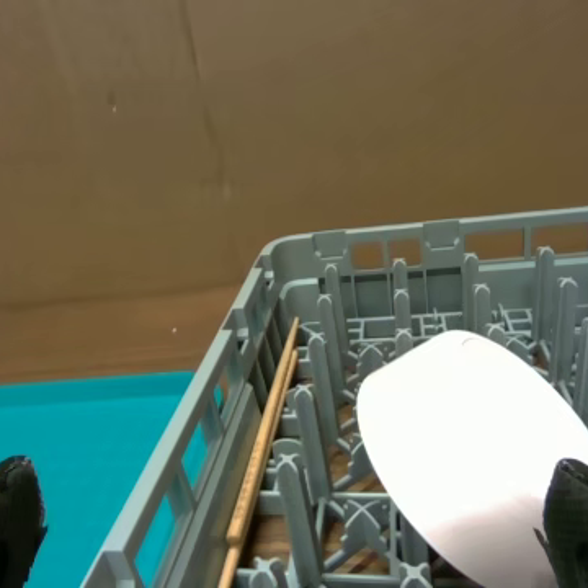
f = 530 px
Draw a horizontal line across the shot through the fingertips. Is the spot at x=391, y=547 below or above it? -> below
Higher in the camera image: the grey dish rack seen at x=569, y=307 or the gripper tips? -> the grey dish rack seen at x=569, y=307
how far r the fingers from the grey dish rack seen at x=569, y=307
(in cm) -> 32.2
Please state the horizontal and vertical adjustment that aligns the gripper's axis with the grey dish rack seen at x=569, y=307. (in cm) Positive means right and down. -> [18.6, 8.6]
